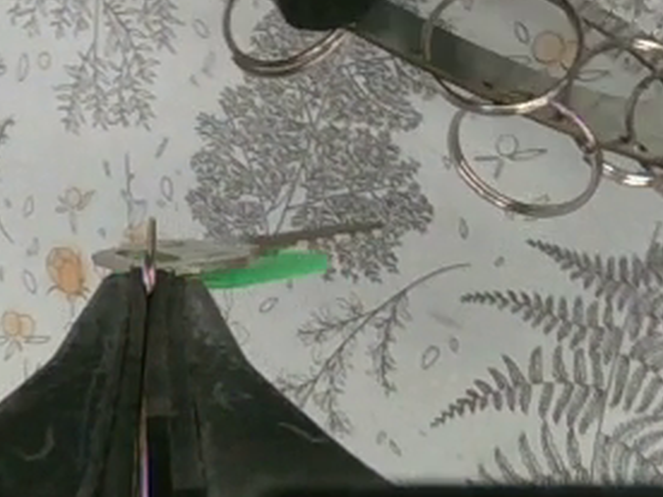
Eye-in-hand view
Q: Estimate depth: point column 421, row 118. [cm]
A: 33.4
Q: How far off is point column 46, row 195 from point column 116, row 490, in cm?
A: 34.5
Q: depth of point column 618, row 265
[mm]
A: 317
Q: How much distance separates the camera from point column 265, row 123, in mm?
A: 356
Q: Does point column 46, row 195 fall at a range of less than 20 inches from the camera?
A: Yes
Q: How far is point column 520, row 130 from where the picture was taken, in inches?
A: 12.7
